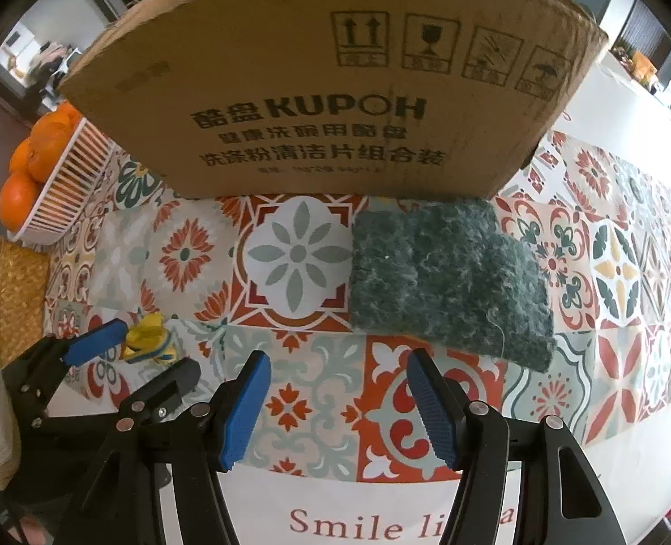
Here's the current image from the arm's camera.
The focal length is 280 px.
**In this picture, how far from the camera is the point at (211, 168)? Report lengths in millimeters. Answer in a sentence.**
In this image, the depth of the point at (211, 168) is roughly 151 millimeters.

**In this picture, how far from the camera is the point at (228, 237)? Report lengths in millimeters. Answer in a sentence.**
In this image, the depth of the point at (228, 237) is roughly 188 millimeters.

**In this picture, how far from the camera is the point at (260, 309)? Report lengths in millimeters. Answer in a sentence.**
In this image, the depth of the point at (260, 309) is roughly 174 millimeters.

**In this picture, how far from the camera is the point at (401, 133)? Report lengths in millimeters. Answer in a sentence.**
In this image, the depth of the point at (401, 133) is roughly 111 millimeters.

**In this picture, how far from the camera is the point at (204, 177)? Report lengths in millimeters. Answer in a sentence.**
In this image, the depth of the point at (204, 177) is roughly 162 millimeters.

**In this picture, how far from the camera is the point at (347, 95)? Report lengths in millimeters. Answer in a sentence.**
In this image, the depth of the point at (347, 95) is roughly 91 millimeters.

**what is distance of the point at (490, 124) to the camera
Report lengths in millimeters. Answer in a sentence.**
In this image, the depth of the point at (490, 124) is roughly 91 millimeters.

